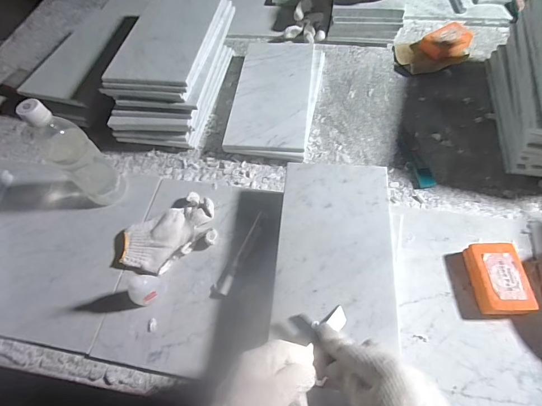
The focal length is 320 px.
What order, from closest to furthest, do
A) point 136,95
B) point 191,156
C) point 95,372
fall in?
point 95,372 → point 136,95 → point 191,156

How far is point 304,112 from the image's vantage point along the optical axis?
61.7 centimetres

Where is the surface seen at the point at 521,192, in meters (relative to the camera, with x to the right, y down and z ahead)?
(0.424, -0.018, 0.543)

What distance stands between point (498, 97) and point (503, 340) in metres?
0.464

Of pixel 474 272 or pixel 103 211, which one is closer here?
pixel 474 272

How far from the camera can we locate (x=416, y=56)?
2.419 ft

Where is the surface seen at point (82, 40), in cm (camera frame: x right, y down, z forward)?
(-43.5, -37.4, 73.7)

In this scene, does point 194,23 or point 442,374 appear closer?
point 442,374

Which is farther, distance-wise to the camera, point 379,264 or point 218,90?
point 218,90

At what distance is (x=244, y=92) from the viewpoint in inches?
25.94

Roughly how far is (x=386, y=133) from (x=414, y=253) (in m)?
0.252

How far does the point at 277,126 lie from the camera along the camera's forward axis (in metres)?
0.599

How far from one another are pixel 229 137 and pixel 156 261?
0.257 metres

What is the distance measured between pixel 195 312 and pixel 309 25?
0.692 meters

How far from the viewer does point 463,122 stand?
62.7 cm

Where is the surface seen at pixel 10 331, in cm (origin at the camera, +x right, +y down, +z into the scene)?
(-39.2, 19.3, 48.2)

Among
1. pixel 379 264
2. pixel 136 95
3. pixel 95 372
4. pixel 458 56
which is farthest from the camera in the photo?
pixel 458 56

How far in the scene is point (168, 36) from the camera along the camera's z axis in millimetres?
592

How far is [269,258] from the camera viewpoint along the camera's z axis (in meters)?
0.472

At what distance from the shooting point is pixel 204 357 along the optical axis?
0.436 m

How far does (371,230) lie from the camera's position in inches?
17.05

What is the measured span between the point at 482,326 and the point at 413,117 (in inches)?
15.64

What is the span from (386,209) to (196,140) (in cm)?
39.1
